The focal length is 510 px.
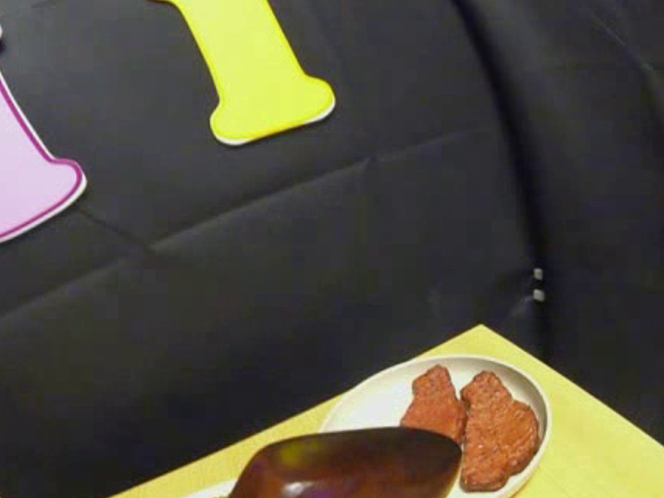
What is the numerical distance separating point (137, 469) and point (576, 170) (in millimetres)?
804

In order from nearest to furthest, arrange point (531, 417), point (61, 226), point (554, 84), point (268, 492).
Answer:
1. point (268, 492)
2. point (531, 417)
3. point (61, 226)
4. point (554, 84)

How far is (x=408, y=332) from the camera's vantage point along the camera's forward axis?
28.31 inches

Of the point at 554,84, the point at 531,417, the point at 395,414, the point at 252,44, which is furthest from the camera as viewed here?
the point at 554,84

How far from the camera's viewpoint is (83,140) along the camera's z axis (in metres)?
0.51

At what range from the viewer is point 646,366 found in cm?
69.4

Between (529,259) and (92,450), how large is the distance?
0.76m

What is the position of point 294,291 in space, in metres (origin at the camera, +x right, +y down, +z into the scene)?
(-0.047, 0.061, 0.634)

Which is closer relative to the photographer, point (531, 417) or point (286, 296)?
point (531, 417)

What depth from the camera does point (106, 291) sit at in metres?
0.53

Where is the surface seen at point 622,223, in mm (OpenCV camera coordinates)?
(440, -73, 668)

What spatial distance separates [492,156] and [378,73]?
0.759 feet

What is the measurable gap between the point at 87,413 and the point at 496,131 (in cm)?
75.6

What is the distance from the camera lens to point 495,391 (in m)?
0.40

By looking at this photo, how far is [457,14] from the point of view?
0.72 metres

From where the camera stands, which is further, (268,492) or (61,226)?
(61,226)

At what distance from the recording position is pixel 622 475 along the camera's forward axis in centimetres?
28.1

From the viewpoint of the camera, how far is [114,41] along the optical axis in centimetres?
51.7

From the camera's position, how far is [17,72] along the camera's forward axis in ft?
1.54

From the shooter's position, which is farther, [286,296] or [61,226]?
[286,296]

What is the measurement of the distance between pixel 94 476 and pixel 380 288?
0.49m

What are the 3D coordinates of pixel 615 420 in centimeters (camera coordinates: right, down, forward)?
(23.5, 13.6, 33.5)

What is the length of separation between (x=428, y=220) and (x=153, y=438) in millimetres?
509
